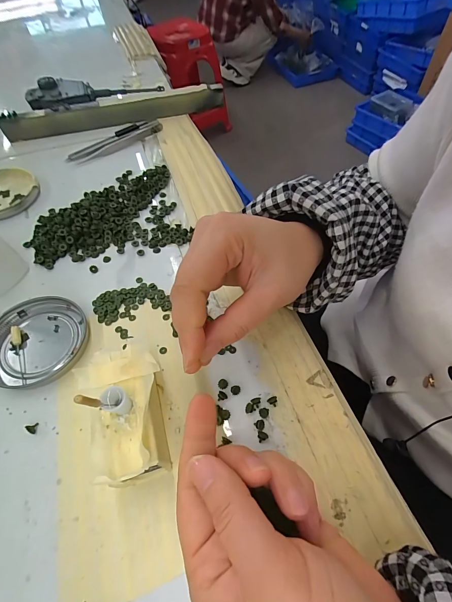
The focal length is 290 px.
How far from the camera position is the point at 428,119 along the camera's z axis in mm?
219

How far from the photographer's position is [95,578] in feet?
0.506

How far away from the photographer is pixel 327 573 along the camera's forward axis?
0.092m

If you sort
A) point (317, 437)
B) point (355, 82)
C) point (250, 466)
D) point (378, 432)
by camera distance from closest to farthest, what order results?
point (250, 466), point (317, 437), point (378, 432), point (355, 82)

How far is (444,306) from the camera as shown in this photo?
18.7cm

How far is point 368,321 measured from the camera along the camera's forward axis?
33.4 cm

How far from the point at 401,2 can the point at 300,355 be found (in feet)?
8.512

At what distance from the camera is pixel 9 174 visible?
0.378 metres

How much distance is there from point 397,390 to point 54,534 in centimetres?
28.8

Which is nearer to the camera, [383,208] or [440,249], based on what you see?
[440,249]

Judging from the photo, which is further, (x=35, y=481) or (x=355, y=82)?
(x=355, y=82)

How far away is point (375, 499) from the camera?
162 mm

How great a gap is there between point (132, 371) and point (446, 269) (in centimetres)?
21.8

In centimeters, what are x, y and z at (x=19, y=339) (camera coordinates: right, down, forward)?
(-16.6, 3.4, 24.7)

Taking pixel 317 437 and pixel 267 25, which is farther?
pixel 267 25

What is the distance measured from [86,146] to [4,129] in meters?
0.104

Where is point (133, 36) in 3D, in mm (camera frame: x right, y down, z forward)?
(-175, -505, 633)

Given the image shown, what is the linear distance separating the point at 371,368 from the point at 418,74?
7.523 feet

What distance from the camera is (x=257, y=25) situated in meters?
2.258

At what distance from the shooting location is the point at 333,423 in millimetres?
191

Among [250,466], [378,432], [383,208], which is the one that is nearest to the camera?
[250,466]

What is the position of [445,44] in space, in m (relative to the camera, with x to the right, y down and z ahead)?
(1.102, -1.263, 1.507)

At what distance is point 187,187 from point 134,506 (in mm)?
305
